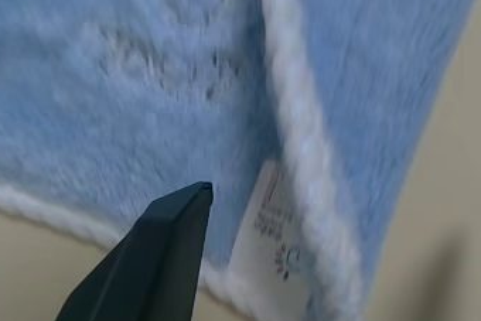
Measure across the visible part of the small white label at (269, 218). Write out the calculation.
Real size ≈ 3.7 cm
Edge pixels: (269, 160), (269, 296)
Size in the image = 296 − 160 = 136 px
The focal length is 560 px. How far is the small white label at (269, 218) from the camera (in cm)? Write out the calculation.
Depth = focal length × real size / size in the image = 560 × 3.7 / 136 = 15.2 cm
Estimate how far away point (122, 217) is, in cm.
14.8
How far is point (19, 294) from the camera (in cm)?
15.8
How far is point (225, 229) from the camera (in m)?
0.148
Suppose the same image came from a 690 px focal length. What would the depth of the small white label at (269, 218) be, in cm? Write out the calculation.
Depth = focal length × real size / size in the image = 690 × 3.7 / 136 = 18.8 cm
